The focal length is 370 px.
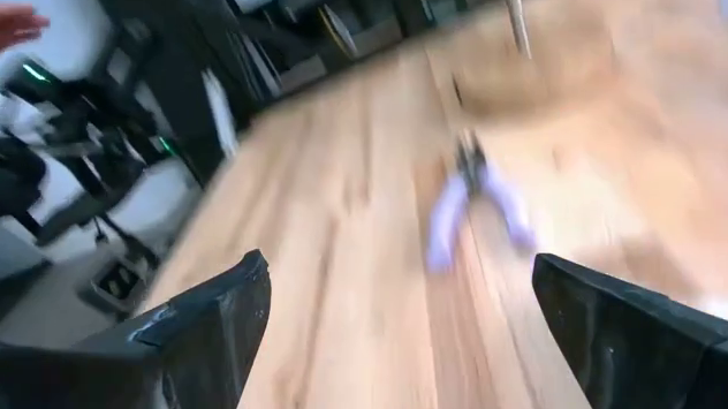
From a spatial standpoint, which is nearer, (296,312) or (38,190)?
(296,312)

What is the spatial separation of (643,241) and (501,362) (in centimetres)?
10.3

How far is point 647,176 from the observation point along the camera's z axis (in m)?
0.230

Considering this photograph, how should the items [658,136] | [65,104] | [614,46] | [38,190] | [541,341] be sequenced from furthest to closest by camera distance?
1. [38,190]
2. [65,104]
3. [614,46]
4. [658,136]
5. [541,341]

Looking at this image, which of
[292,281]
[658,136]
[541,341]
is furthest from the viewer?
[292,281]

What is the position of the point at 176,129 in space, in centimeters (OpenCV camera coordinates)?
(-41.4, -16.6, 82.9)

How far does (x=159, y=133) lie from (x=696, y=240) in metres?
0.881

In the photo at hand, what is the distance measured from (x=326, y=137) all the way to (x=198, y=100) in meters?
0.453

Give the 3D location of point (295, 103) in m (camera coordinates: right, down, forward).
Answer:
(-0.128, -0.190, 0.701)

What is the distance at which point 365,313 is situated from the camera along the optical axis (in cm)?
25.3

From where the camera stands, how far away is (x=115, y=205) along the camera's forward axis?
4.488 feet

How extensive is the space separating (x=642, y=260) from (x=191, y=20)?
0.701 meters

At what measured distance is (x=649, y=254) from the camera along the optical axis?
7.64 inches

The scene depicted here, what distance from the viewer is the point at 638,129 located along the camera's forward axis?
0.859ft

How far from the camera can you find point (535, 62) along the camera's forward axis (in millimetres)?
332

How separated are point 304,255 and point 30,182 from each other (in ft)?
5.832

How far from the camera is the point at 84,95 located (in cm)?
67.0

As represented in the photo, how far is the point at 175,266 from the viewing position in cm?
43.1

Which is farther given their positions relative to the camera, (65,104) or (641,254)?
(65,104)

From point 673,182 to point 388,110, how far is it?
0.328 meters

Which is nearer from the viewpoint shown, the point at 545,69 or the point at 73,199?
the point at 545,69

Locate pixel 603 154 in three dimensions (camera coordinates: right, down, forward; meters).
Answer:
(0.170, -0.035, 0.260)

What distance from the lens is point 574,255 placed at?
0.213 meters
